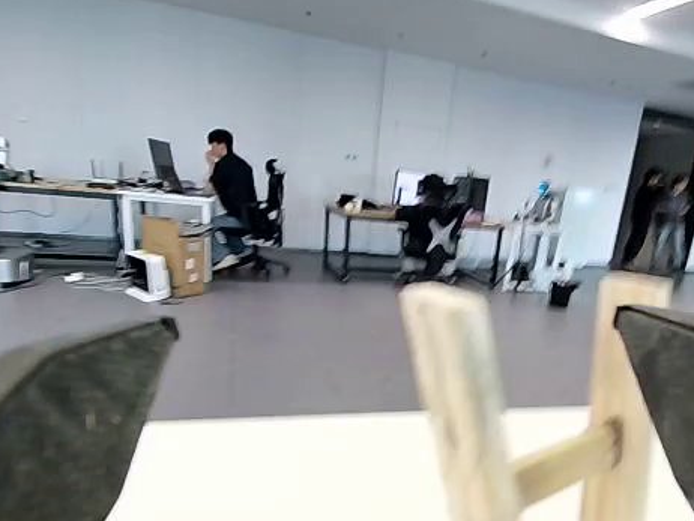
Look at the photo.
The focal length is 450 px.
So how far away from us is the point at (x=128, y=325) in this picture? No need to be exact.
8 centimeters
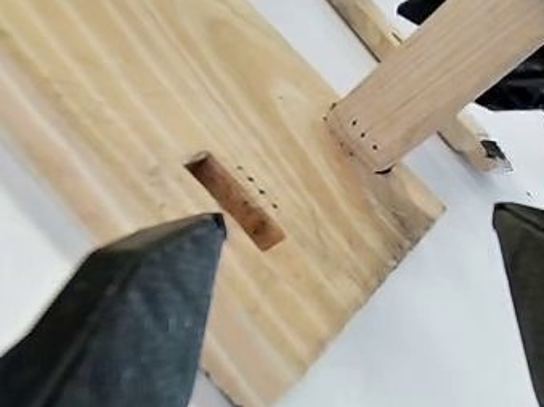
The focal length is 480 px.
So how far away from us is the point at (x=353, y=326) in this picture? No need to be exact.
19 centimeters
